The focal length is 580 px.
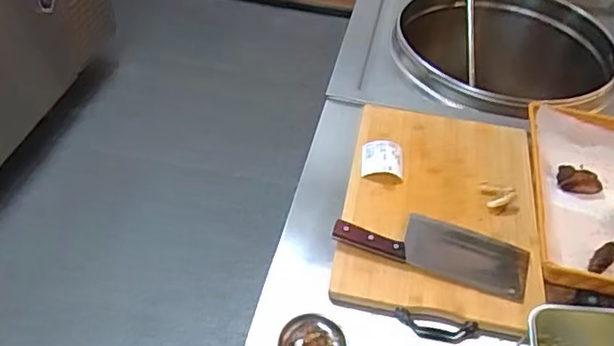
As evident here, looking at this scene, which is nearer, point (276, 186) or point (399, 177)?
point (399, 177)

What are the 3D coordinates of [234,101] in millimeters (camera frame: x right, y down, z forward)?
(-285, -282, 2299)

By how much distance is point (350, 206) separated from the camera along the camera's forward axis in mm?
924

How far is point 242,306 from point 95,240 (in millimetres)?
566

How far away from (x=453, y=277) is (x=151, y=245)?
1.272 meters

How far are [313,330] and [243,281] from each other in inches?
38.67

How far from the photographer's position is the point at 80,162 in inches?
81.33

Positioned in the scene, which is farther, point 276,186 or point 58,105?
point 58,105

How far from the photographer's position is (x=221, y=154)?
218.3cm

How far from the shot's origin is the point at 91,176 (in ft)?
6.759

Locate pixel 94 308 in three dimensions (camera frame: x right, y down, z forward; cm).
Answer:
(-62.8, 39.9, 175.6)

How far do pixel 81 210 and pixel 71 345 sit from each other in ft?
1.588

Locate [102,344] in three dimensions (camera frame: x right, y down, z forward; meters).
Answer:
(-0.577, 0.484, 1.678)

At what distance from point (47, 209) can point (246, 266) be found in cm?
70.9

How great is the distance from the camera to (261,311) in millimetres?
862

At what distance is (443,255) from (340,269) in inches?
6.41

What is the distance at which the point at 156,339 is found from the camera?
1.680 metres

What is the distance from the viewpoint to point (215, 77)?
2412mm

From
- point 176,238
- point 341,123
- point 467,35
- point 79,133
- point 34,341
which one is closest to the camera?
point 341,123

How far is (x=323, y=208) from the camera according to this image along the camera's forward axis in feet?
3.311

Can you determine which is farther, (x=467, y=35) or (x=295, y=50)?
(x=295, y=50)

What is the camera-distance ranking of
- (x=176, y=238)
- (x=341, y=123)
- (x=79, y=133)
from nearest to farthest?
(x=341, y=123), (x=176, y=238), (x=79, y=133)

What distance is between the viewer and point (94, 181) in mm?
2050
